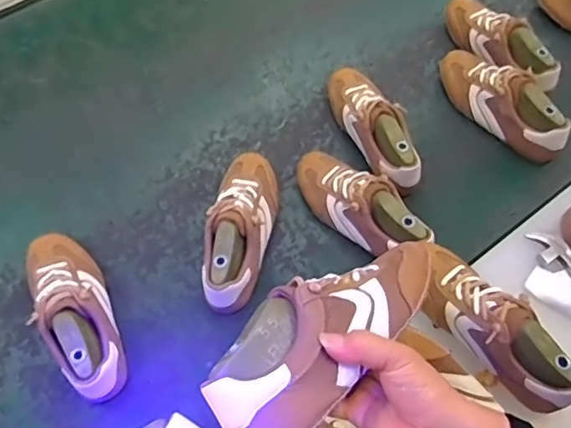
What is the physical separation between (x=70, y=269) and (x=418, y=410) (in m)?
0.499

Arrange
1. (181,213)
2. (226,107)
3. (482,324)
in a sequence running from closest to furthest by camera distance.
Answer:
(482,324) < (181,213) < (226,107)

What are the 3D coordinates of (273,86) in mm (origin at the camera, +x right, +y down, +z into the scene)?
(-18, -211, 909)

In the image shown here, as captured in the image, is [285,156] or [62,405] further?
[285,156]

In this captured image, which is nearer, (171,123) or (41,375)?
(41,375)

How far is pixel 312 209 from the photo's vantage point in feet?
2.558

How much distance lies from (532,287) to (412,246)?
10.43 inches

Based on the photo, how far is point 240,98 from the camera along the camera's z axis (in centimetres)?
90.1

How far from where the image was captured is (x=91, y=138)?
86.6 cm

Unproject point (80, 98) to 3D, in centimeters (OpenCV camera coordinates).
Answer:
(-33.1, -18.5, 90.4)

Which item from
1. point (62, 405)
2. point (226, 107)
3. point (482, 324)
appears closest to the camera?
point (482, 324)

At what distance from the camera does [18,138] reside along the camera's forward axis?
863 millimetres

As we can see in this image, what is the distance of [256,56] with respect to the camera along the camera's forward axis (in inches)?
36.91

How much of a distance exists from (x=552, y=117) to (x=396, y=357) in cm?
54.6

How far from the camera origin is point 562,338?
0.638 metres

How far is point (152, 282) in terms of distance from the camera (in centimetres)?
74.1

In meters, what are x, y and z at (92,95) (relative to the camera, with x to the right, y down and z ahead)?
(-0.313, -0.191, 0.906)

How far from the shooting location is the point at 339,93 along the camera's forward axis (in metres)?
0.840

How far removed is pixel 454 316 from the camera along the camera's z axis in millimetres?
583

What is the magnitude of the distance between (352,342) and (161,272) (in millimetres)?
426

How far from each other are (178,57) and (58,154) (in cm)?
25.8

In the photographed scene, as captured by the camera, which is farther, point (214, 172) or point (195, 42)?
point (195, 42)

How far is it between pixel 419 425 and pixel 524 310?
258mm
